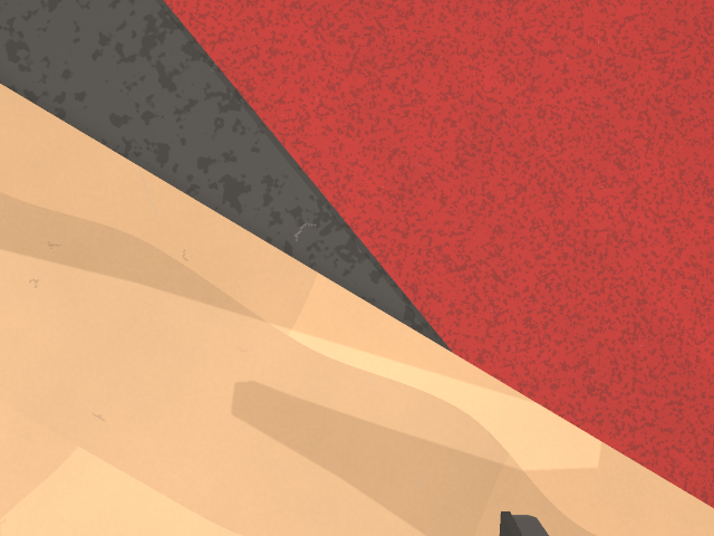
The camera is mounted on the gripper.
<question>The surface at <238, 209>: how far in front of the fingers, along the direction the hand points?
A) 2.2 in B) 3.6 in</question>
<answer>B</answer>
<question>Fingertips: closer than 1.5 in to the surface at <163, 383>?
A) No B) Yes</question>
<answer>A</answer>
